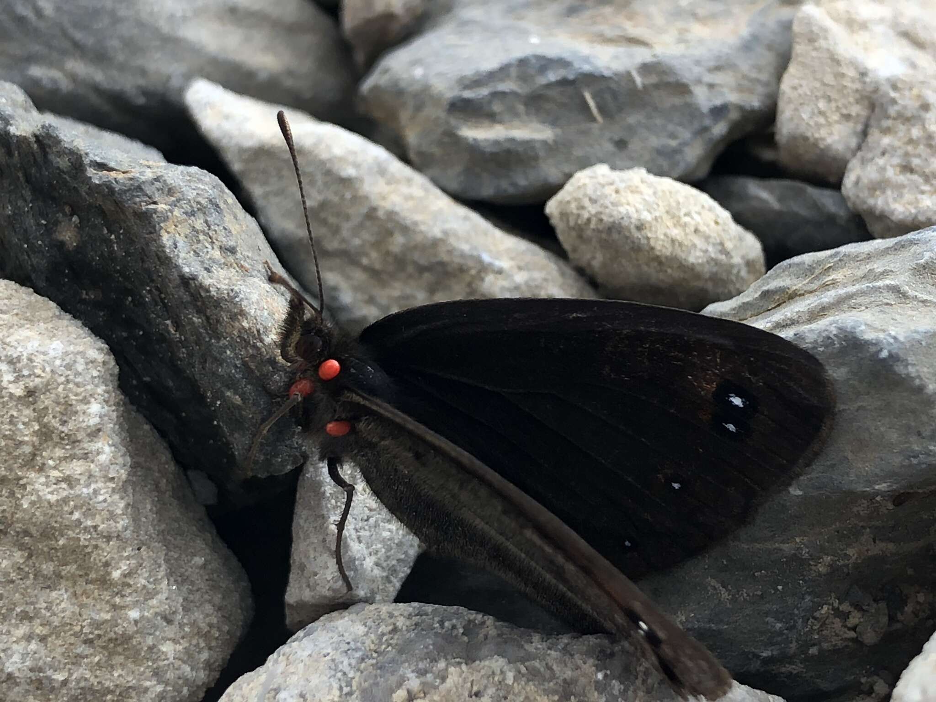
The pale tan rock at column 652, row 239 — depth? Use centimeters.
6.2 centimeters.
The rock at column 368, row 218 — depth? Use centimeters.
6.6 centimeters.
